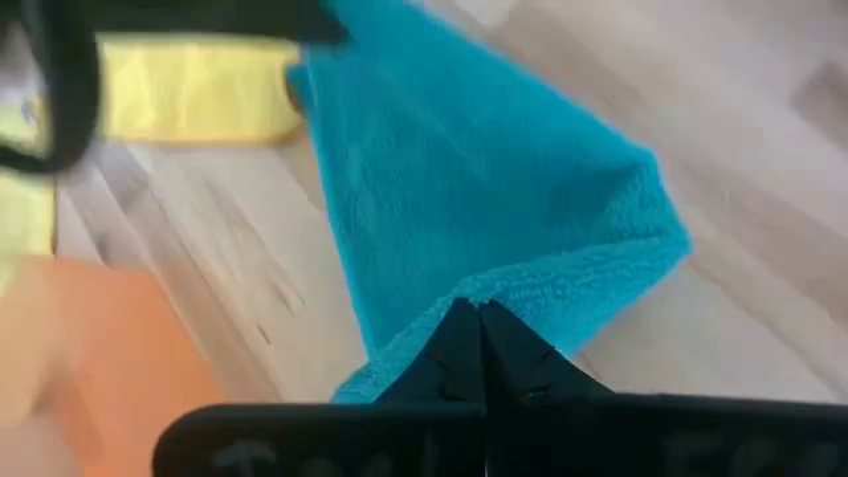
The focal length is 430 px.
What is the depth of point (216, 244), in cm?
28.4
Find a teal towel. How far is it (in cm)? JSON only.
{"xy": [498, 203], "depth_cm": 19.7}
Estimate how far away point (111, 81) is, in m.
0.336
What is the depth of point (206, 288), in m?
0.286
